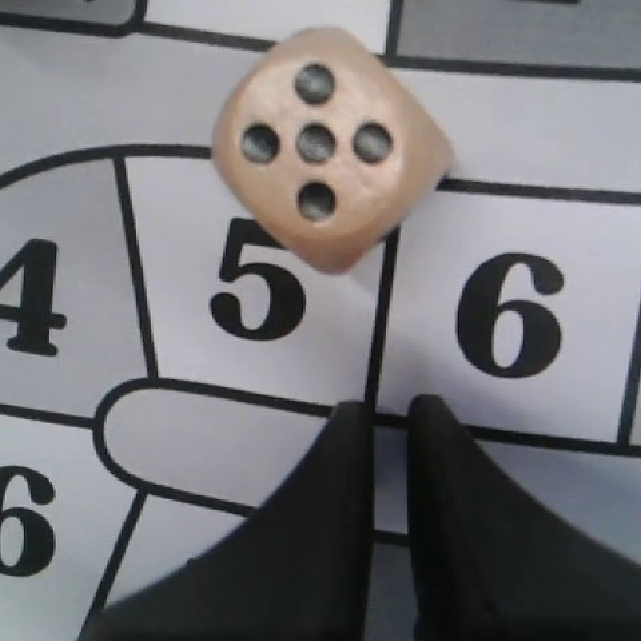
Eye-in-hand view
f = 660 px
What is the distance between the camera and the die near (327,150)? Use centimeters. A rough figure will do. I'd say 9cm.
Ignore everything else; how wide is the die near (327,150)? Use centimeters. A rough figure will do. Around 3cm, I'd say.
